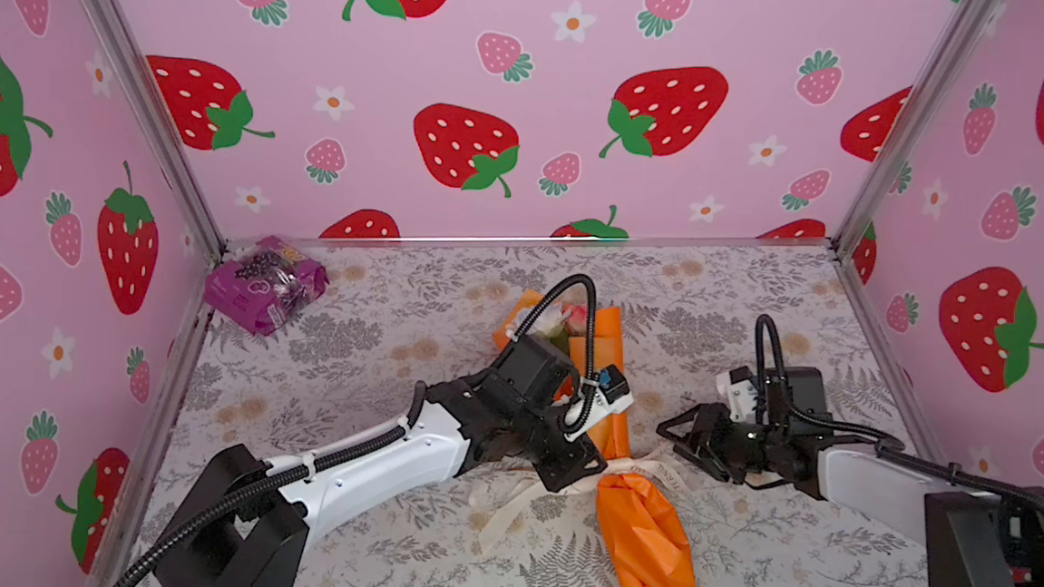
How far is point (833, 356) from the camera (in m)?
1.084
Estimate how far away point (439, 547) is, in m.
0.882
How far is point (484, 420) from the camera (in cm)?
63.2
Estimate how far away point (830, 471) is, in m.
0.658
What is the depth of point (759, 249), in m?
1.243
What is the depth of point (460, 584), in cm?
85.2
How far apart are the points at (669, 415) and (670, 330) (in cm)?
16.7
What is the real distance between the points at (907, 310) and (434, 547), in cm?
85.6
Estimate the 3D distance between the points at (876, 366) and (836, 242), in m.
0.301
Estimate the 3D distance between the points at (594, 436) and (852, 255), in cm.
72.2
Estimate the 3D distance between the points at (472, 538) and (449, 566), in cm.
4.6
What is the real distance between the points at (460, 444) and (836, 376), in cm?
74.3
